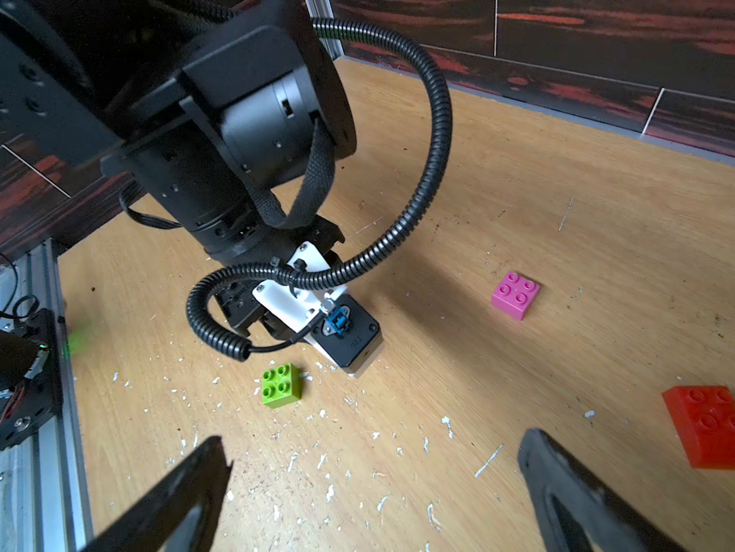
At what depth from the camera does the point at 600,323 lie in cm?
27.9

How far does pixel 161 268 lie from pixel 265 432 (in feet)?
1.056

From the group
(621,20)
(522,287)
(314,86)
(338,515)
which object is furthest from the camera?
(621,20)

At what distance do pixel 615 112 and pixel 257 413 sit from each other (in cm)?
55.7

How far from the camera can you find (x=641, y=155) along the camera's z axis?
0.366m

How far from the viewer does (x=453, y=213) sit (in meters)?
0.390

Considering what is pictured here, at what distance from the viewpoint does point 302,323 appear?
7.55 inches

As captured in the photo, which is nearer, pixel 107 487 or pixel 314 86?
pixel 314 86

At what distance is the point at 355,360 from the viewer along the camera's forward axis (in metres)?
0.182

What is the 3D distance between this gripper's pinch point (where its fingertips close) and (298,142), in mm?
130

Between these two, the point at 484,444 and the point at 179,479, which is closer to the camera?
the point at 179,479

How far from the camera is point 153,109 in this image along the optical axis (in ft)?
0.455

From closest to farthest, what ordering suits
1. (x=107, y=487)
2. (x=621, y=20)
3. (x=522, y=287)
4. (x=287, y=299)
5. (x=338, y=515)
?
(x=287, y=299), (x=338, y=515), (x=522, y=287), (x=107, y=487), (x=621, y=20)

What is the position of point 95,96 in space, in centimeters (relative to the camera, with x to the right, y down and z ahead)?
(-11.6, -7.1, 13.0)

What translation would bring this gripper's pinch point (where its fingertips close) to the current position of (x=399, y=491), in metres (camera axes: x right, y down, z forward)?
(0.025, 0.112, 0.154)

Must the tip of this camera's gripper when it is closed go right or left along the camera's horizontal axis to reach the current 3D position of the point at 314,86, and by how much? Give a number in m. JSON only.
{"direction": "left", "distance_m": 0.024}

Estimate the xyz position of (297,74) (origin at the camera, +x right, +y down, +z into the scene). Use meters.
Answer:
(-0.031, -0.084, 0.138)

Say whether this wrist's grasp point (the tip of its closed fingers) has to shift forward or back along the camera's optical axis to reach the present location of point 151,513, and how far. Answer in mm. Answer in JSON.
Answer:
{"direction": "back", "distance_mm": 24}

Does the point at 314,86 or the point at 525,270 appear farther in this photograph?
the point at 525,270

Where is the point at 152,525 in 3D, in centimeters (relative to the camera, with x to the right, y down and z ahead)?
(-4.9, 5.3, 7.1)

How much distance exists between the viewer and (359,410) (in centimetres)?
29.1

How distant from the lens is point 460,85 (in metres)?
0.556

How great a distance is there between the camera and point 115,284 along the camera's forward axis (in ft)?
1.599

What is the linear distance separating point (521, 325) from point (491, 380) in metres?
0.059

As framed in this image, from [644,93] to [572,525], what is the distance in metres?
0.486

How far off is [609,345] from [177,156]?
0.347 m

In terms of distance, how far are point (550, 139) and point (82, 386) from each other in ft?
2.241
